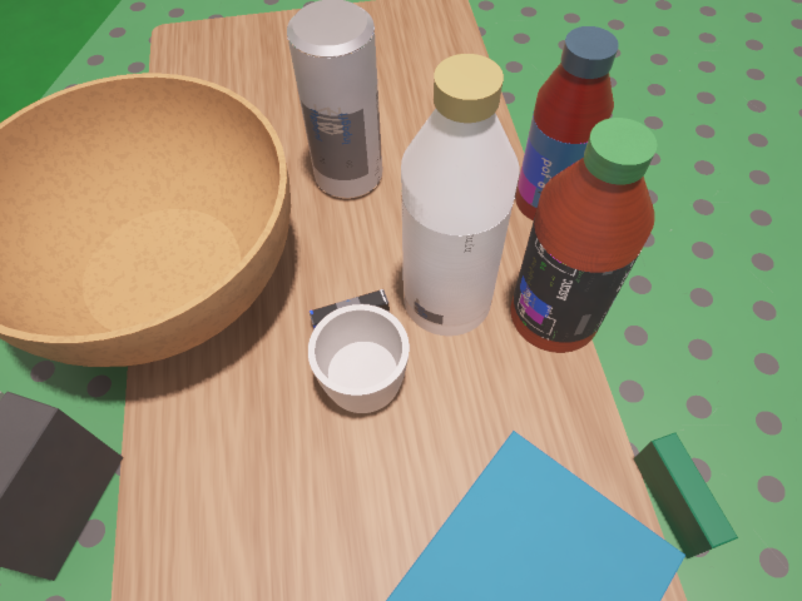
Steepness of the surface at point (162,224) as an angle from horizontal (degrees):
0°
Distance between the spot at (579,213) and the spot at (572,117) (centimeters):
9.9 centimeters
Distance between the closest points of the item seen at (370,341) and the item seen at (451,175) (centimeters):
2.3 centimeters
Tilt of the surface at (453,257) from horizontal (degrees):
90°
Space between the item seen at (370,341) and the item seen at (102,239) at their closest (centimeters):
4.0 centimeters
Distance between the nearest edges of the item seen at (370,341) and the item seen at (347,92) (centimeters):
11.7 centimeters
